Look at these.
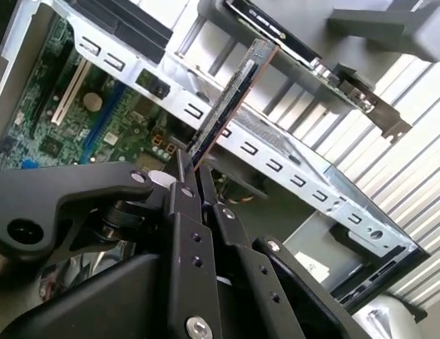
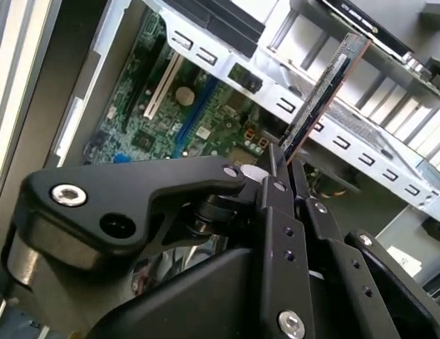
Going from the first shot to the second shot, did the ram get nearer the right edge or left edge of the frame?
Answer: right edge
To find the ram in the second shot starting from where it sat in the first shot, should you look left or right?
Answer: right
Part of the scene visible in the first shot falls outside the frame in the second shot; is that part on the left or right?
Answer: right
